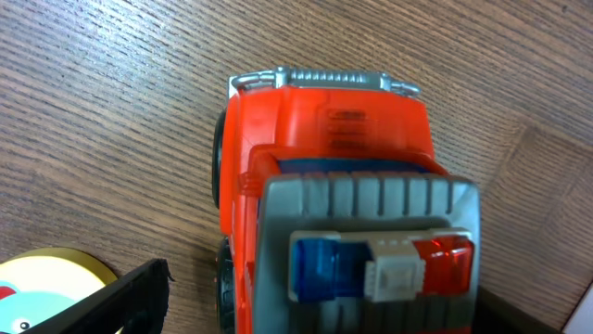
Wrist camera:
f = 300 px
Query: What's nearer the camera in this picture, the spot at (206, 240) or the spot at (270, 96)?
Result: the spot at (270, 96)
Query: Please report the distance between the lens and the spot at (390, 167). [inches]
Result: 2.6 inches
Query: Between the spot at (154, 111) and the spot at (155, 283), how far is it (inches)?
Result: 2.2 inches
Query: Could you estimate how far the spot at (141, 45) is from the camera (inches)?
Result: 3.9 inches
